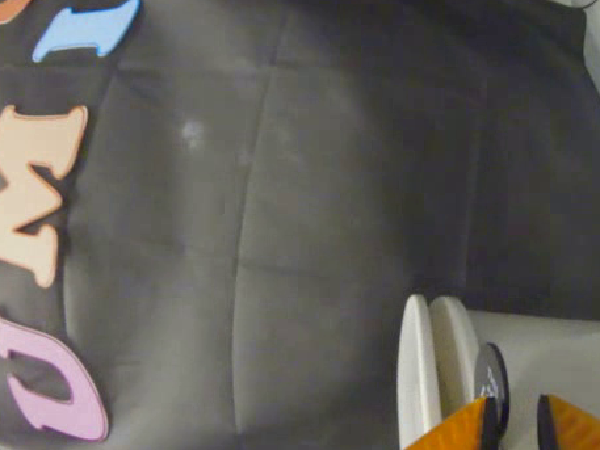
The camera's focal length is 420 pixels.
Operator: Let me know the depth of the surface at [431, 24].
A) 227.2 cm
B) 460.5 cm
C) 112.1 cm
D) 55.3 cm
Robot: D
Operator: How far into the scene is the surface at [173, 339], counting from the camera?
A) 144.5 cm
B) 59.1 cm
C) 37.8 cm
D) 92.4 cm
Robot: B
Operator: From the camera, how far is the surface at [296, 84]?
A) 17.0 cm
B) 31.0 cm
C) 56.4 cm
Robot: C
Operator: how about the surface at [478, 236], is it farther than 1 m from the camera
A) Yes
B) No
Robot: B
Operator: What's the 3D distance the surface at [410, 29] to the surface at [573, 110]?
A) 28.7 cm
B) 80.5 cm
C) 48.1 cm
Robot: A
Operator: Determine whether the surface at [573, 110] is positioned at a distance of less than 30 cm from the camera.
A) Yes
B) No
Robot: B
